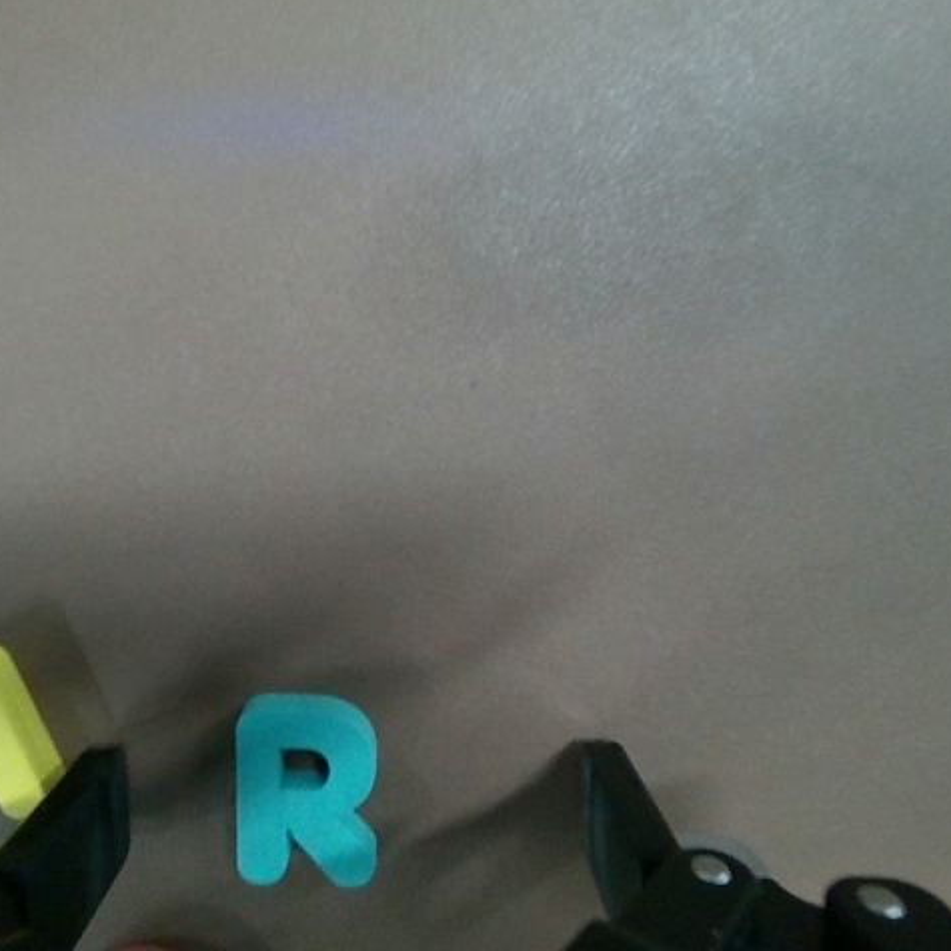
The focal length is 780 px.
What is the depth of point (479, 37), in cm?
13.1
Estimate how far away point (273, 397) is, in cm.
13.9
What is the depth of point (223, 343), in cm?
13.8
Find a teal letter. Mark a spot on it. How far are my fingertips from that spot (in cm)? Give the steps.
Where the fingertips would meet: pixel (356, 755), depth ≈ 16.4 cm
Teal letter: pixel (289, 805), depth ≈ 14.0 cm
Ahead = object depth - fingertip depth = 14.0 - 16.4 = -2.4 cm
Right of the fingertips ≈ -1.1 cm
Down from the fingertips ≈ 0.0 cm
Straight-line distance = √(ahead² + right² + down²) = √((-2.4)² + (-1.1)² + 0.0²) = 2.6 cm
